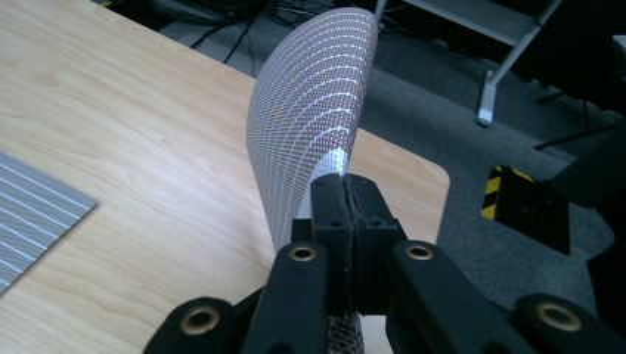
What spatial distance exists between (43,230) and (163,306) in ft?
0.48

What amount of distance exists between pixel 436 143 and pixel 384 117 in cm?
27.3

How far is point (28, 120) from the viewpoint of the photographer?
0.39 m

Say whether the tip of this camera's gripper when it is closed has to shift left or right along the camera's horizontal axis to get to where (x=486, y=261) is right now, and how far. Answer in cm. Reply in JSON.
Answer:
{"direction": "right", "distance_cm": 64.4}

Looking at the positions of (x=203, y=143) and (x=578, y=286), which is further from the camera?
(x=578, y=286)

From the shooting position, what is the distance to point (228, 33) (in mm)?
1639

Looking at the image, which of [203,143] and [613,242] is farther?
[613,242]

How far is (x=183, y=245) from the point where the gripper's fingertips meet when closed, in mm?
284

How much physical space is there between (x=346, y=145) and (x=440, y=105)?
68.47 inches

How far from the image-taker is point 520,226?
133.9 cm

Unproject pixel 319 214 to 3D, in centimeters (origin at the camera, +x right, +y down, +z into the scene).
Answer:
(0.2, 1.0, 8.4)

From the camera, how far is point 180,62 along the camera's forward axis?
0.51m

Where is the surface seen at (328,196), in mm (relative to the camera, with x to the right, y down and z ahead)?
(5, 6, 93)

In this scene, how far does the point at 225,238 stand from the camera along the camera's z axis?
1.177ft

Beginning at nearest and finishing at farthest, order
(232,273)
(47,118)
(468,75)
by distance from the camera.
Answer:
(232,273)
(47,118)
(468,75)

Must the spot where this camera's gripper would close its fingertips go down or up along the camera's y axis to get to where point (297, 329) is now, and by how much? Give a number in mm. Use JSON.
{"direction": "down", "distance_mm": 17}

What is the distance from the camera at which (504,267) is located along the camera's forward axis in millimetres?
1200

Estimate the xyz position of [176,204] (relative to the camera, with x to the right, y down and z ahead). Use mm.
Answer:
(-157, 32, 370)

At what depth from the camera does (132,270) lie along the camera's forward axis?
32.0 cm

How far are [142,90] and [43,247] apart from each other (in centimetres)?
24.2

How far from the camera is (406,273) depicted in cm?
6.3

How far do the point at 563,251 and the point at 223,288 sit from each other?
4.916 feet

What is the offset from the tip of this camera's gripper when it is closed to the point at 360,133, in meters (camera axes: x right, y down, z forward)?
(0.065, -0.073, 0.379)

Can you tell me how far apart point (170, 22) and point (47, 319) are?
1.64 metres

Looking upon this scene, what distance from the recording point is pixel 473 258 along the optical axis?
1195mm

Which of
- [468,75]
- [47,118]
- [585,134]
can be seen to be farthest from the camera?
[468,75]

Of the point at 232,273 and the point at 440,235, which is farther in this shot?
the point at 440,235
